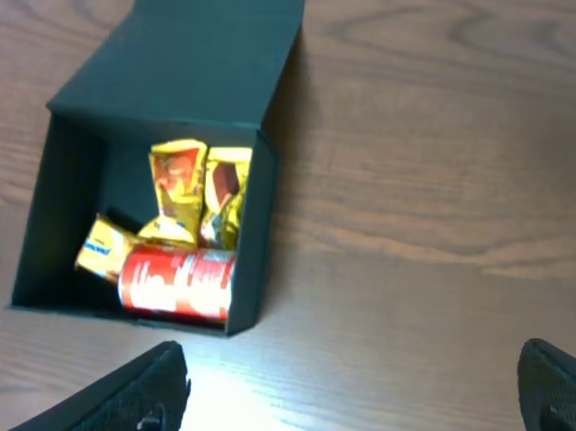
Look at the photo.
The lateral shift required before the jaws line up with the crinkled yellow snack packet at 176,155 is 17 cm left.
From where the picture was taken, the yellow foil packet at 112,242 is about 41 cm away.
To reach the yellow foil packet at 112,242, the hand has to go left.
Only counting the approach direction, the crinkled yellow snack packet at 176,155 is forward of the fingertip plane by 32 cm.
